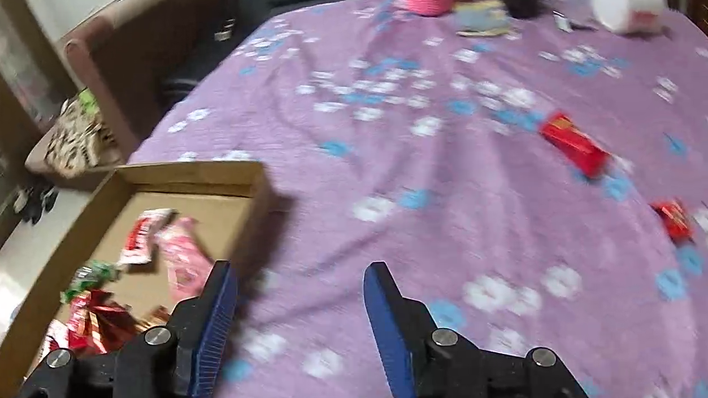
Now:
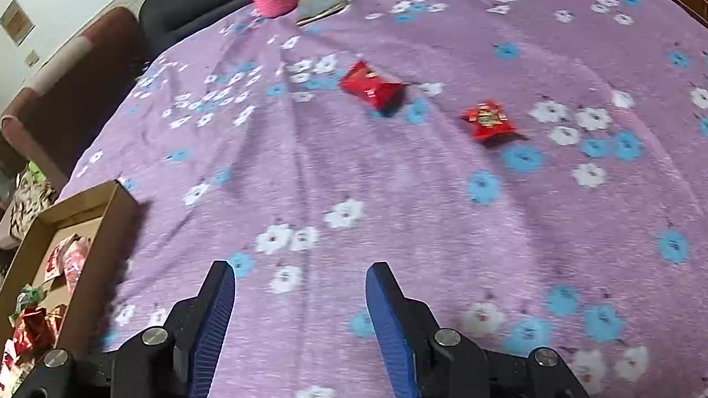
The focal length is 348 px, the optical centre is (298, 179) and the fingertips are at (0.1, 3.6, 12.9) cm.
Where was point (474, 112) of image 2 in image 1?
[666, 205]
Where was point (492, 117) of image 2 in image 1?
[678, 215]
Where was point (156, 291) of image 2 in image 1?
[318, 324]
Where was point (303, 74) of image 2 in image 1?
[492, 100]
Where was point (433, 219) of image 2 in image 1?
[634, 305]
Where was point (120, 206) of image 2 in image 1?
[263, 197]
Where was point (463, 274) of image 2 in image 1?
[651, 361]
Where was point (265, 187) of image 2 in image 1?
[471, 228]
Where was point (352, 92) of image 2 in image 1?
[554, 143]
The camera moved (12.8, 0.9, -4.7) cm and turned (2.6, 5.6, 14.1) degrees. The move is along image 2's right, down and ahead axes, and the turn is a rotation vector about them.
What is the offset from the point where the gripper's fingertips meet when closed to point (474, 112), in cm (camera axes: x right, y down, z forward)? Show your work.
In image 1: (666, 205)
Lens distortion: too large to triangulate
Estimated depth ≈ 20.7 cm
Right of the camera ≈ 11.7 cm
Down from the camera ≈ -4.5 cm
From the fingertips = (right, down, depth) − fingertips = (11.7, -4.5, 20.7) − (0.1, 3.6, 12.9) = (11.6, -8.1, 7.8) cm
Would the fingertips close on that exact spot? no
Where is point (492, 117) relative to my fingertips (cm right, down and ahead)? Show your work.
In image 1: (678, 215)
Lens distortion: too large to triangulate
Estimated depth ≈ 19.8 cm
Right of the camera ≈ 12.6 cm
Down from the camera ≈ -4.0 cm
From the fingertips = (right, down, depth) − fingertips = (12.6, -4.0, 19.8) − (0.1, 3.6, 12.9) = (12.5, -7.6, 6.9) cm
Would the fingertips close on that exact spot? no
